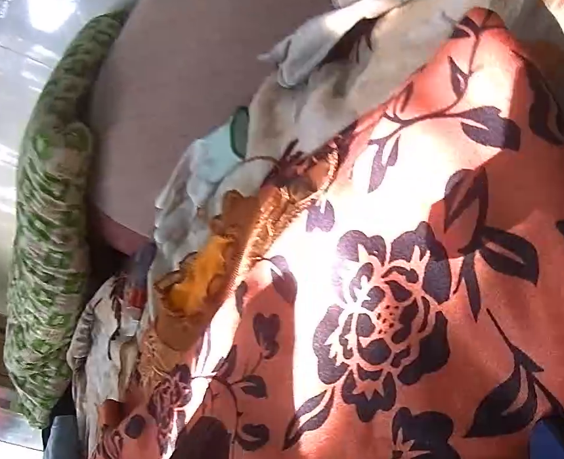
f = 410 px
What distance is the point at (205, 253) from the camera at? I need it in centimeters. 31.5 cm.
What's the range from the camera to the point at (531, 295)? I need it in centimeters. 8.8 cm.
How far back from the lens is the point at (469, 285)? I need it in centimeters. 10.9 cm.
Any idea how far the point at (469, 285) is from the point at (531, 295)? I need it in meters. 0.023 m.
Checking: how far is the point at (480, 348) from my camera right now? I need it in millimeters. 101 mm.
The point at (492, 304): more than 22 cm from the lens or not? No.
